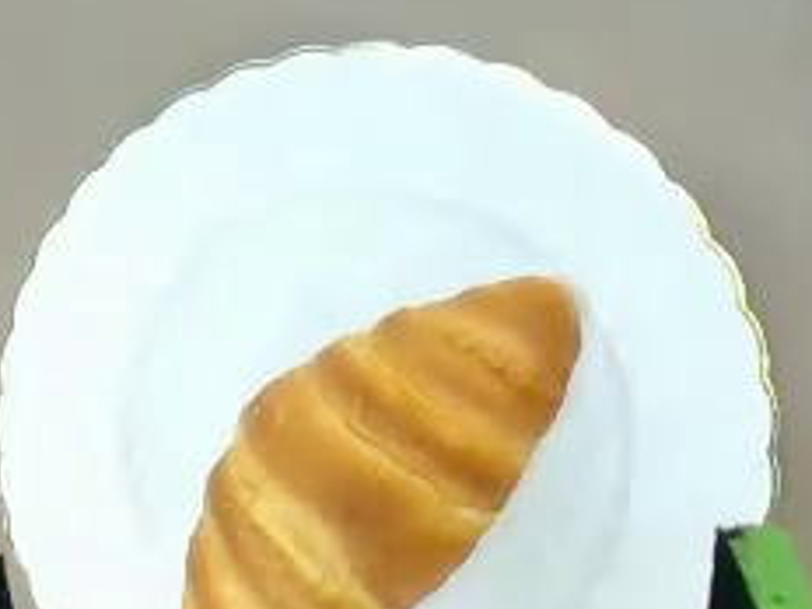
Question: How wide should I open the fingers to get around the bread?
1) 0.03 meters
2) 0.07 meters
3) 0.02 meters
4) 0.04 meters
Answer: 2)

Question: I want to know how far the bread is from the camera.
1) 0.31 meters
2) 0.54 meters
3) 0.94 meters
Answer: 1)

Question: how long is the bread actually, not in the image
1) 0.03 meters
2) 0.08 meters
3) 0.12 meters
4) 0.05 meters
Answer: 3)

